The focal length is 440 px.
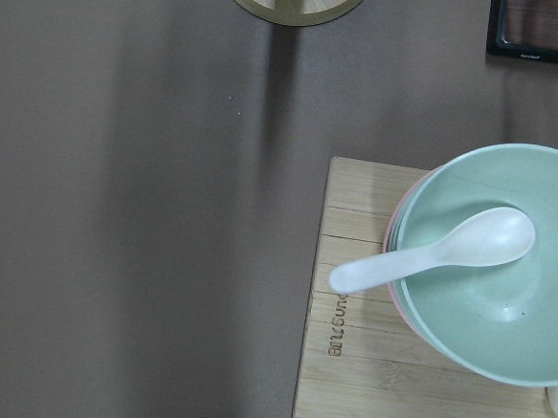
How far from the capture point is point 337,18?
0.372m

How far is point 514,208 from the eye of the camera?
0.965ft

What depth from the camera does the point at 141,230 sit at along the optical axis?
0.361 metres

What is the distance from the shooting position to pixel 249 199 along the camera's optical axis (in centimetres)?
36.3

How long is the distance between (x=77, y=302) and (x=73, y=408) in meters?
0.083

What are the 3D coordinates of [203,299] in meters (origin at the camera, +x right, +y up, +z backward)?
(-0.061, -0.073, -0.358)

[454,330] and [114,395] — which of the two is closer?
[454,330]

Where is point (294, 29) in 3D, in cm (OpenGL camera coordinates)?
(1.3, 15.2, -37.1)

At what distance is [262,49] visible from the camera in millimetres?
370

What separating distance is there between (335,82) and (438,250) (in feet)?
0.572

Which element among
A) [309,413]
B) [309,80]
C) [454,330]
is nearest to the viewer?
[454,330]

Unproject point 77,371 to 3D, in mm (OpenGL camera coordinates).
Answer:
(-160, -129, -355)

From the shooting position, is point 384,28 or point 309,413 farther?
point 384,28

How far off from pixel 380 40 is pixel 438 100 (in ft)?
0.233

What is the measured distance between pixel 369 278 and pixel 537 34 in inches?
10.89

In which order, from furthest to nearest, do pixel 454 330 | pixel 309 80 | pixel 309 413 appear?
pixel 309 80, pixel 309 413, pixel 454 330

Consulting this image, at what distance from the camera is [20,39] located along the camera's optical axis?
1.218 feet

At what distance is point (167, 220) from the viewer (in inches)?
14.25

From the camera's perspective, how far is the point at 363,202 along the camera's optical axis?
13.85 inches

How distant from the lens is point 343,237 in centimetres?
35.0

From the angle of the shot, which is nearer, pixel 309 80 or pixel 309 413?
pixel 309 413

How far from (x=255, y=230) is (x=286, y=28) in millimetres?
172
